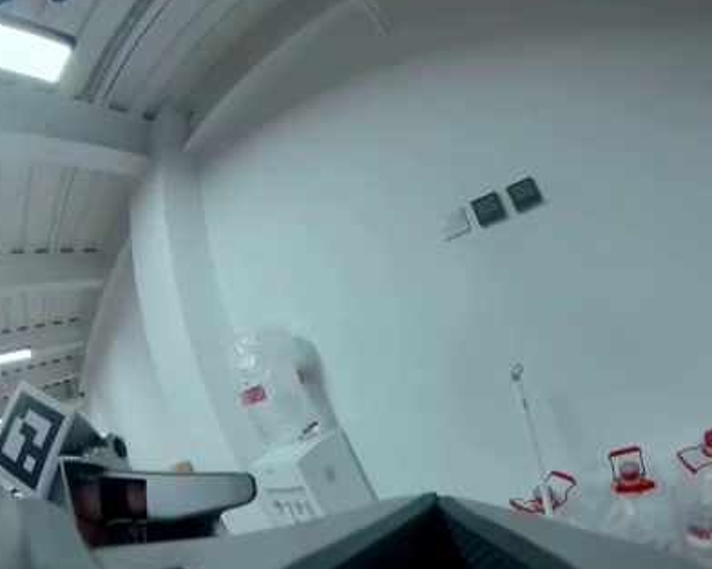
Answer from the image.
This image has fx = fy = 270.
> How far does the camera sit from the surface at column 397, row 376? Report lengths in metres. Number only.
0.95
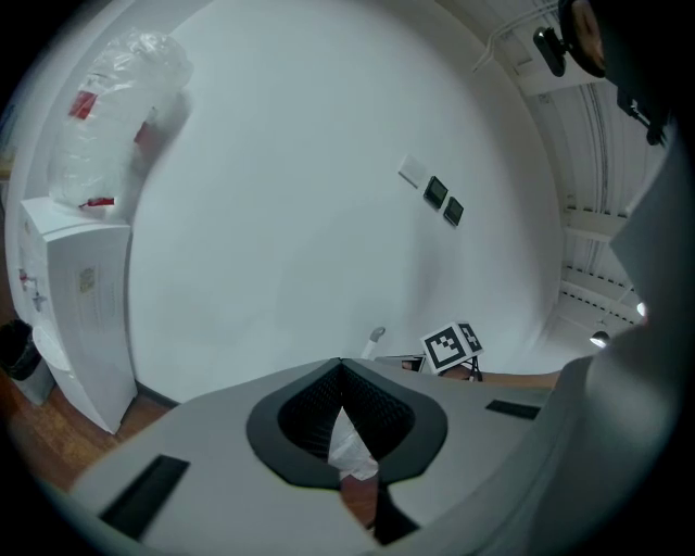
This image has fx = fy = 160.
> How far does the camera sit from the surface at column 275, row 359? Report lengths in metres. Number only.
0.52
